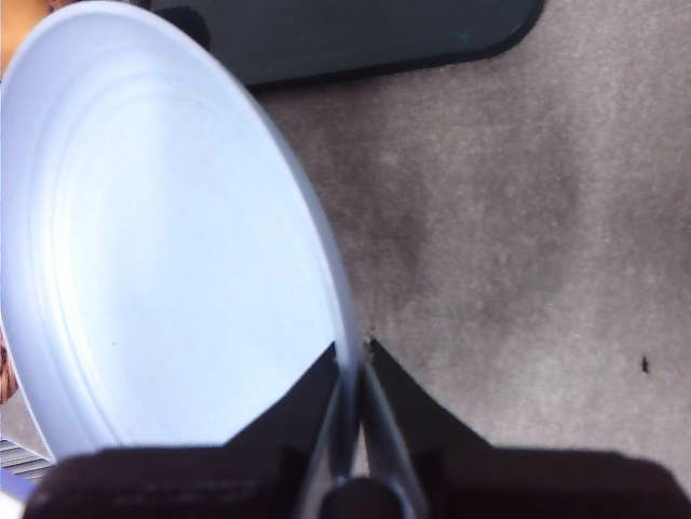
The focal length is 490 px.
Which object lies further away from the lens, pixel (x=588, y=217) or pixel (x=293, y=266)?
Pixel (x=588, y=217).
How far from the camera would you say the blue plate near (x=163, y=239) is?
Approximately 18.1 centimeters.
Please determine how far apart the blue plate near (x=163, y=239) and pixel (x=387, y=199) are.
Approximately 10.2 centimeters.
47 centimeters — is pixel (x=387, y=199) closer than that to the camera?
Yes.
Give the depth of pixel (x=164, y=303) relative to the camera.
Approximately 18.8 centimeters.
what depth is the tabletop near (x=518, y=239) at
Approximately 19.9 centimeters.
distance camera pixel (x=518, y=217)
Approximately 20.0 centimeters.
Compute the norm of the vector from the tabletop near (x=518, y=239) to pixel (x=293, y=266).
Approximately 10.2 centimeters.
